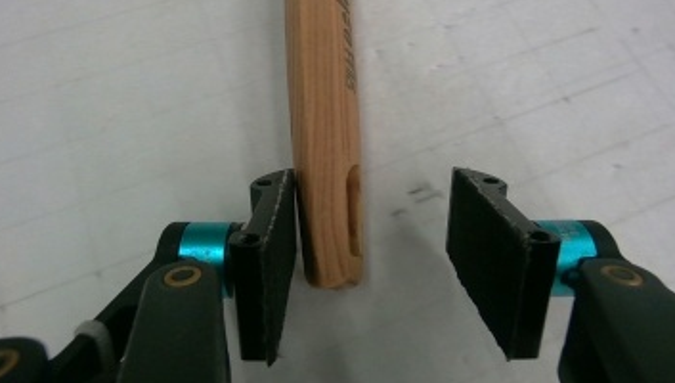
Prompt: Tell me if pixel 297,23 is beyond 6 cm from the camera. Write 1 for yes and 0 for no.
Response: 1

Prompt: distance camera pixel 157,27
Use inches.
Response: 5.1 in

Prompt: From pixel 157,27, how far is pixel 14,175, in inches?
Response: 2.3 in

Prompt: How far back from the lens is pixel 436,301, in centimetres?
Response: 10.6 cm

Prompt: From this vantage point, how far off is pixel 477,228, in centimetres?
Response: 8.1 cm

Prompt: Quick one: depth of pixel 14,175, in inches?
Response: 4.3 in

